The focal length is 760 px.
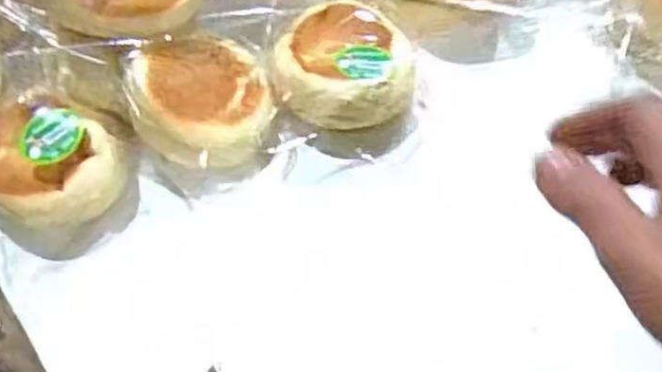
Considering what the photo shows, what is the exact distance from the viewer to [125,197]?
19.35 inches

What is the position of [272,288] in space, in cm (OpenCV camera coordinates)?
(-3.4, 6.1, 45.0)

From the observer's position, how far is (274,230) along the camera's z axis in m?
0.47

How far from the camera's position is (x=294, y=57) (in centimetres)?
48.9

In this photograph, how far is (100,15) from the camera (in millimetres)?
456

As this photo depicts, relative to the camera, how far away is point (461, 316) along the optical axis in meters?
0.43

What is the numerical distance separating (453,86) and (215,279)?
20.7 cm

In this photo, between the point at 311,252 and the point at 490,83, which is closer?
the point at 311,252

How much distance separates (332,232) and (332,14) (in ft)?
0.48

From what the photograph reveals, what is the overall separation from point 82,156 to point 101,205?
32mm

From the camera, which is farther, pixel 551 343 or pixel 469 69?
pixel 469 69

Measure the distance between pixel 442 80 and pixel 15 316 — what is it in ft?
1.01

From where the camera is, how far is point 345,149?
484mm

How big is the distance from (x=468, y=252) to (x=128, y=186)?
21.7 cm

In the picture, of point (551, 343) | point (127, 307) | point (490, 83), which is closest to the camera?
point (551, 343)

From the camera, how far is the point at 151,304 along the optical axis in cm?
45.3

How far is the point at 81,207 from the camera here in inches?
18.49

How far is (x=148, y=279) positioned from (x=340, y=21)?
0.675 feet

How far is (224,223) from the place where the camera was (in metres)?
0.48

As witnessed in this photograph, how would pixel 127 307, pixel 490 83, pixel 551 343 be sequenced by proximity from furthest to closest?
1. pixel 490 83
2. pixel 127 307
3. pixel 551 343

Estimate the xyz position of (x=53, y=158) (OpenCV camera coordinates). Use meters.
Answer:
(-0.160, -0.016, 0.454)

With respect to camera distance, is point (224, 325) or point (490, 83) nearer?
point (224, 325)

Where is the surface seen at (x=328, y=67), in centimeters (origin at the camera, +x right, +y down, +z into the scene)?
(-0.1, -7.3, 47.9)
